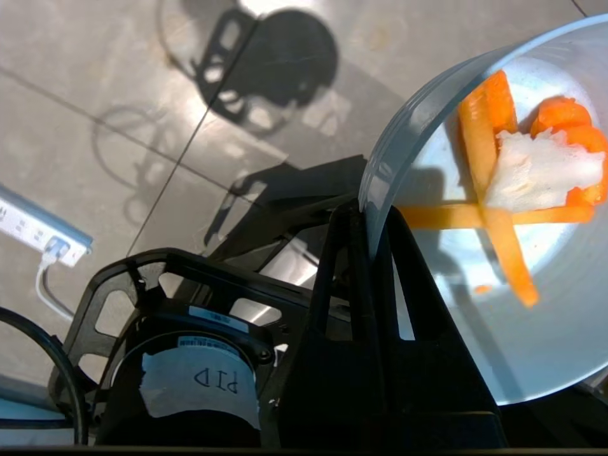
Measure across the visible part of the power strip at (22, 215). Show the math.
Physical size ≈ 6.7 cm
Edges: (12, 236), (30, 201)
Size in the image = √((30 − 12)² + (236 − 201)²) = 39 px
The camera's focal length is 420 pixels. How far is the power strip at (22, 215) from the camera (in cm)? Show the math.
Distance = focal length × physical size / size in the image = 420 × 6.7 / 39 = 72.2 cm
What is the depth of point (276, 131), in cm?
72.9
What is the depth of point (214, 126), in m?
0.708
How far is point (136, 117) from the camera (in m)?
0.679
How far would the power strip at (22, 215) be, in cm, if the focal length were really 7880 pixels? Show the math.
Distance = focal length × physical size / size in the image = 7880 × 6.7 / 39 = 1353.7 cm
